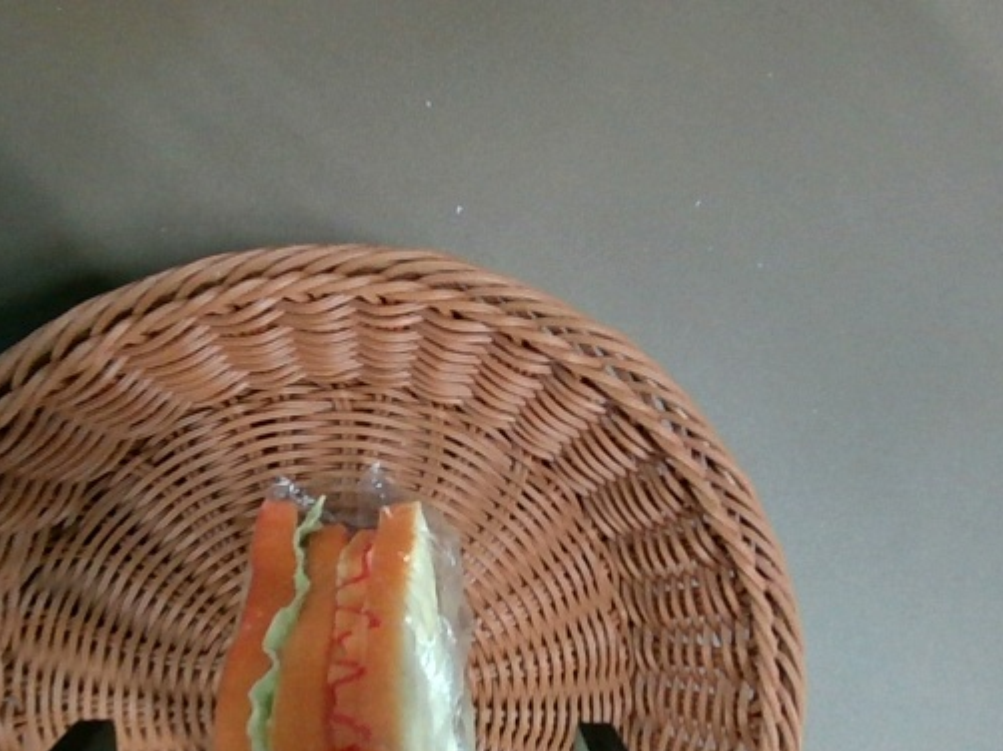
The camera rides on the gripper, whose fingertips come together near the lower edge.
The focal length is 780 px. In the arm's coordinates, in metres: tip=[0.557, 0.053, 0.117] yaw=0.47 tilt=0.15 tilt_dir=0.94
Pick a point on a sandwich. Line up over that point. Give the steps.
Sandwich: at (348, 698)
Spot straight below the gripper: (351, 737)
Error right in the image ≈ 0.000 m
Error up in the image ≈ 0.004 m
Image right, in the arm's axes = (cos(yaw), sin(yaw)) = (cos(0.47), sin(0.47)) = (0.892, 0.453)
Image up, in the arm's axes = (-sin(yaw), cos(yaw)) = (-0.453, 0.892)
Move = error right · image right + error up · image up = 0.000 · (0.892, 0.453) + 0.004 · (-0.453, 0.892) = (-0.002, 0.004) m
New position = tip + move = (0.557, 0.053) + (-0.002, 0.004) = (0.555, 0.057) m
Length of the move = √((-0.002)² + 0.004²) = 0.004 m
Lined up to begin with (within 0.02 m)? 0.004 < 0.02, so yes
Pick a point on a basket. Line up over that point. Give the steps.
Basket: at (622, 518)
Spot straight below the gripper: (351, 737)
Error right in the image ≈ 0.099 m
Error up in the image ≈ 0.032 m
Image right, in the arm's axes = (cos(yaw), sin(yaw)) = (cos(0.47), sin(0.47)) = (0.892, 0.453)
Image up, in the arm's axes = (-sin(yaw), cos(yaw)) = (-0.453, 0.892)
Move = error right · image right + error up · image up = 0.099 · (0.892, 0.453) + 0.032 · (-0.453, 0.892) = (0.074, 0.073) m
New position = tip + move = (0.557, 0.053) + (0.074, 0.073) = (0.631, 0.126) m
Length of the move = √(0.074² + 0.073²) = 0.104 m
Lined up to begin with (within 0.02 m)? 0.104 ≥ 0.02, so no
